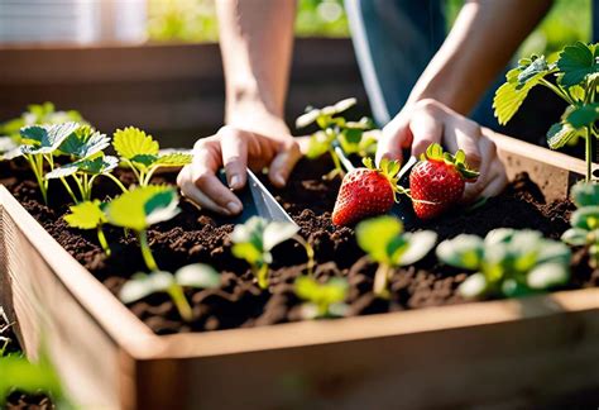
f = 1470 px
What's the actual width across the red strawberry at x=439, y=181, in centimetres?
4.0 cm
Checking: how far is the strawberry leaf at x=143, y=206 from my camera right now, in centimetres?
90.5 cm
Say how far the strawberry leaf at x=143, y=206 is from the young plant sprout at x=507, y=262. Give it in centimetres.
22.5 cm
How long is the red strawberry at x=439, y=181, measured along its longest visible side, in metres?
0.058 m
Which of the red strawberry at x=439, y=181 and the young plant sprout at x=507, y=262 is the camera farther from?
The red strawberry
